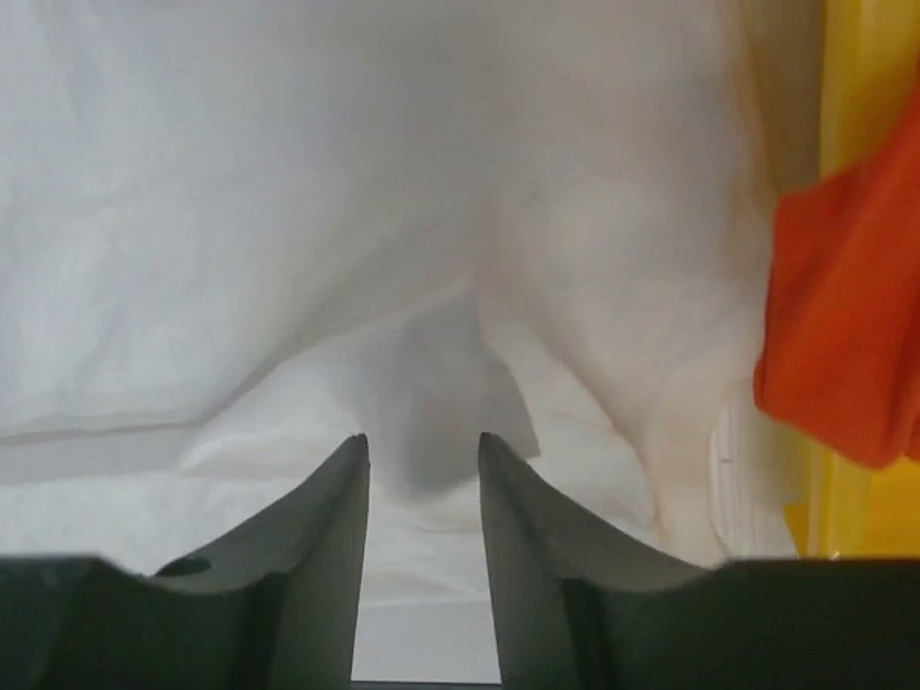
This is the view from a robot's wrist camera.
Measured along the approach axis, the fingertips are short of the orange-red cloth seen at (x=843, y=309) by 9 mm.
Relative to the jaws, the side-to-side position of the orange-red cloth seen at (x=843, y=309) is 88 mm right.
